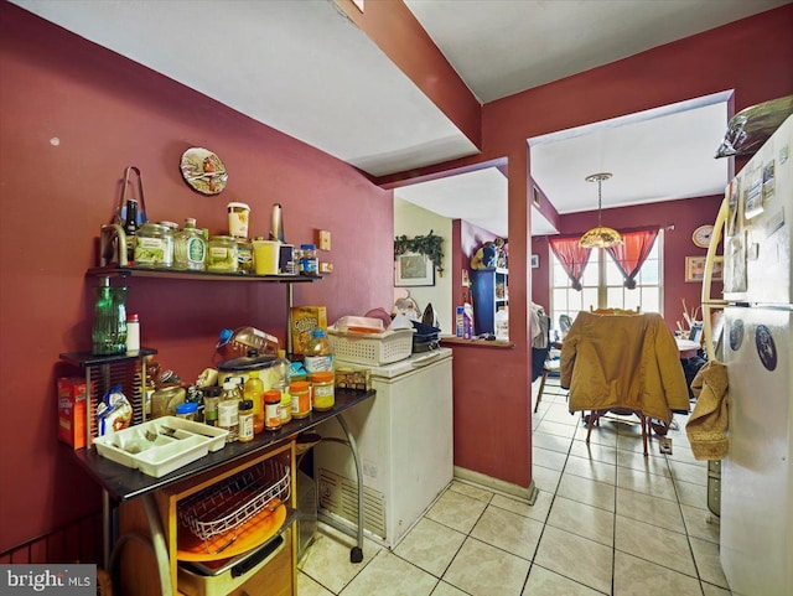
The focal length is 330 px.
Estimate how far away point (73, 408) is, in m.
1.016
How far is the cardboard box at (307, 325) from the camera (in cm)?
179.4
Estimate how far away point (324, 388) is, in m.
1.379
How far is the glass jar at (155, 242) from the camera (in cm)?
110.1
